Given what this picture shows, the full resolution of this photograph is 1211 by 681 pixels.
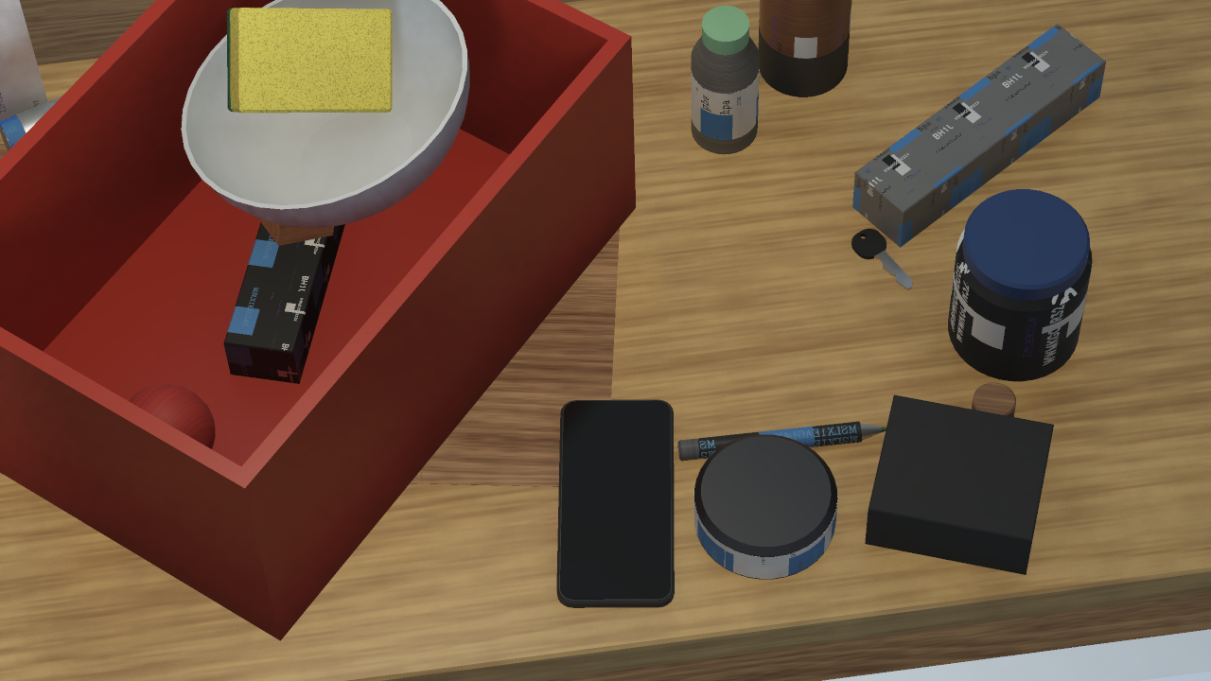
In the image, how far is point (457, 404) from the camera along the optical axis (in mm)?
1826

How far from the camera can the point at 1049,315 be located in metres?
1.789

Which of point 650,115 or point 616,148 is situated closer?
point 616,148

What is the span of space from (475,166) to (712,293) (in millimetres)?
184

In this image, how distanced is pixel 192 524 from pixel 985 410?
18.86 inches

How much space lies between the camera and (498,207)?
5.710 feet

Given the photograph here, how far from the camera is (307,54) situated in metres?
1.807

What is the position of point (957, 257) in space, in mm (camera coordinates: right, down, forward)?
(213, -50, 1805)

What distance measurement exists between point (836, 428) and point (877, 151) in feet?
0.746

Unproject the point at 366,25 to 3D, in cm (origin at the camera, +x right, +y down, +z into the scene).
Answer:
(-14.5, -19.2, 182.0)

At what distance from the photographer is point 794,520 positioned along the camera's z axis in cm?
175.7

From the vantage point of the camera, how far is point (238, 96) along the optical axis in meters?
1.796

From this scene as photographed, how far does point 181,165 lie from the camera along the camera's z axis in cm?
192.0

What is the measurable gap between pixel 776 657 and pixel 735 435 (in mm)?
996

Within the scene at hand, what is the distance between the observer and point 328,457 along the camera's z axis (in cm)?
169.6

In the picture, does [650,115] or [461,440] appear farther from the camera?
[650,115]
